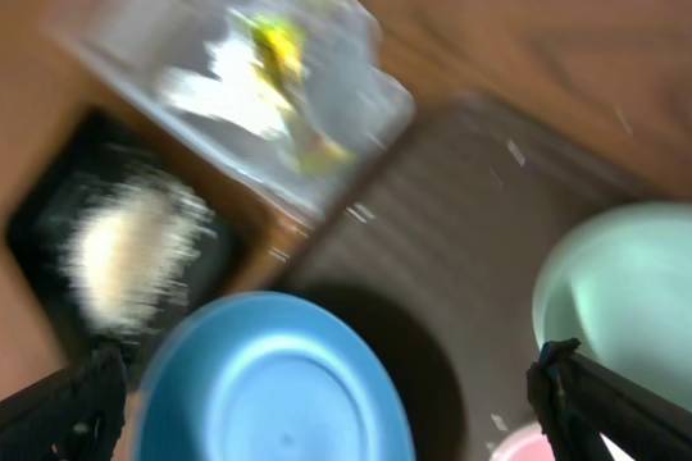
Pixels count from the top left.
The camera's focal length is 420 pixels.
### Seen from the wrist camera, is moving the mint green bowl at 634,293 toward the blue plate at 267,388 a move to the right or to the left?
left

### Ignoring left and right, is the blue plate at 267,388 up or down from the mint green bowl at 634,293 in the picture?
down

